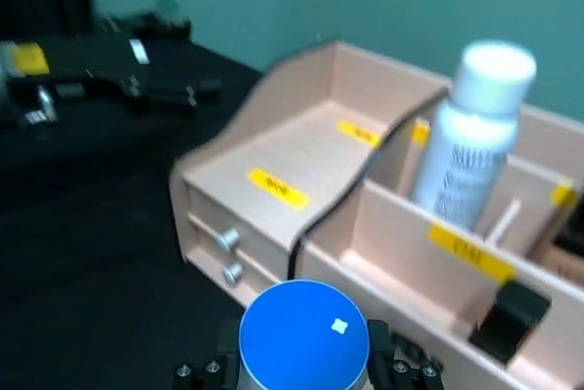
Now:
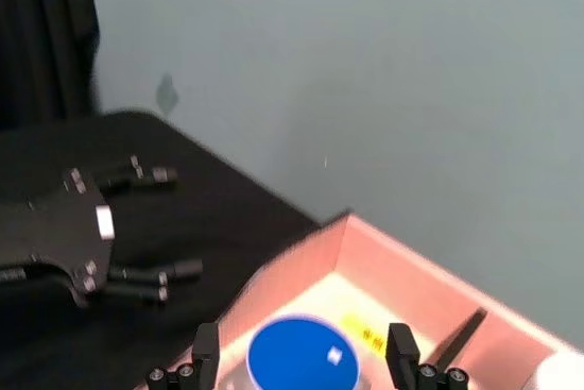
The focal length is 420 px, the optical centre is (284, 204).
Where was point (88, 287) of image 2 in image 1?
[135, 94]
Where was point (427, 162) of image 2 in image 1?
[406, 14]
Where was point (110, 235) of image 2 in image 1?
[145, 61]
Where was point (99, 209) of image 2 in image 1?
[133, 42]
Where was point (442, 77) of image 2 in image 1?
out of view
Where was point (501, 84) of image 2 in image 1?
out of view
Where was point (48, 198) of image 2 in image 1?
[92, 34]
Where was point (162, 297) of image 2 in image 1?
[192, 103]
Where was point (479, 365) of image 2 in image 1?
hidden
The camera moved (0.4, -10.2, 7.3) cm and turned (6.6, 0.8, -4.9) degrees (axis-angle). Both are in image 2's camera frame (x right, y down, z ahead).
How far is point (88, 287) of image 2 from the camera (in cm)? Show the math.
Same point in image 1: (135, 94)
Lens distortion: small
Corrected for the turn = (135, 94) rotated by (-6.6, -0.8, 4.9) degrees = (140, 132)
Disparity in y = 132 - 287 = -155 px
Pixels from centre = 132 - 204 = -72 px
Depth = (focal length * move down - pixels from centre * move ahead) / disparity = (420 * (-10.2) - (-72) * 7.3) / (-155) = (-4284 - (-525.6)) / (-155) = -3758.4 / (-155) = 24.2 cm
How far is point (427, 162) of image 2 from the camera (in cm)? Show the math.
Same point in image 1: (406, 14)
Lens distortion: small
Corrected for the turn = (406, 14) rotated by (-6.6, -0.8, 4.9) degrees = (408, 80)
Disparity in y = 80 - 162 = -82 px
Pixels from centre = 80 - 204 = -124 px
Depth = (focal length * move down - pixels from centre * move ahead) / disparity = (420 * (-10.2) - (-124) * 7.3) / (-82) = (-4284 - (-905.2)) / (-82) = -3378.8 / (-82) = 41.2 cm
